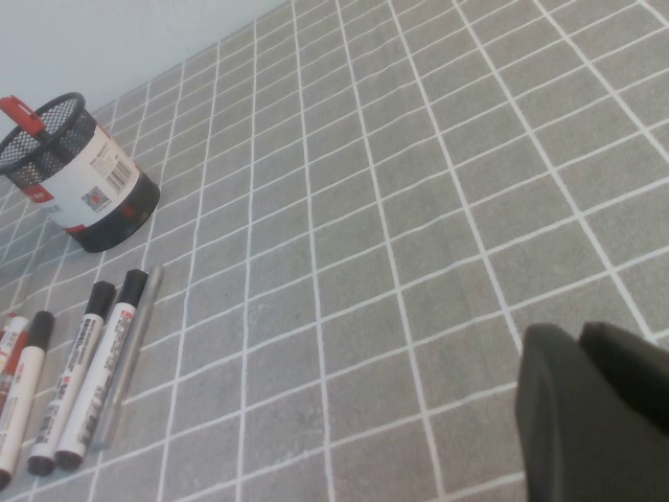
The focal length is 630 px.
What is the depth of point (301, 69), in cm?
58.1
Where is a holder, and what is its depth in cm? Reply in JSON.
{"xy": [78, 178], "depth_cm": 48.8}
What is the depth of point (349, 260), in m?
0.374
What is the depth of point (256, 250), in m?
0.427
